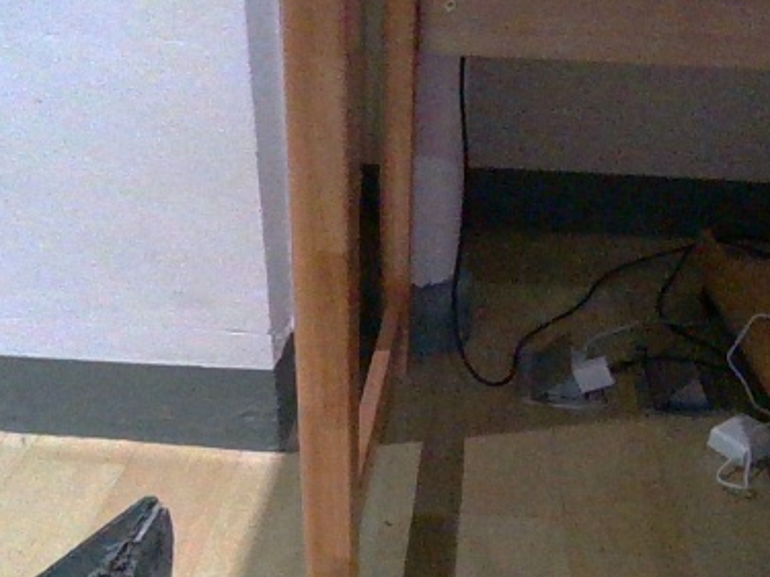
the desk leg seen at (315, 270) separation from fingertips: 0.395 m
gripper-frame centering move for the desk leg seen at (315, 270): 0.071 m to the left, then 0.125 m down
